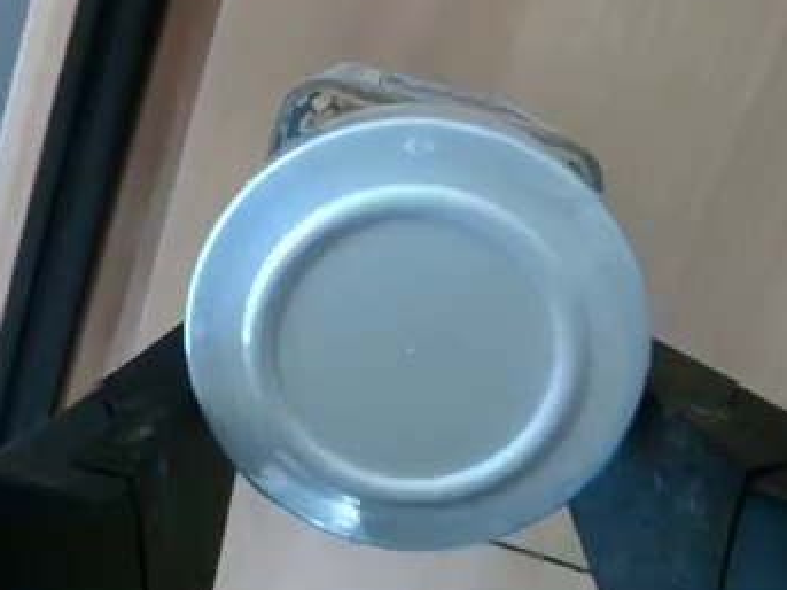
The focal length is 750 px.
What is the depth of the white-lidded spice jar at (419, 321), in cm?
7.2
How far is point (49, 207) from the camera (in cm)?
22.5
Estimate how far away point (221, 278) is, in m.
0.073
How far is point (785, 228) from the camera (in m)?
0.179
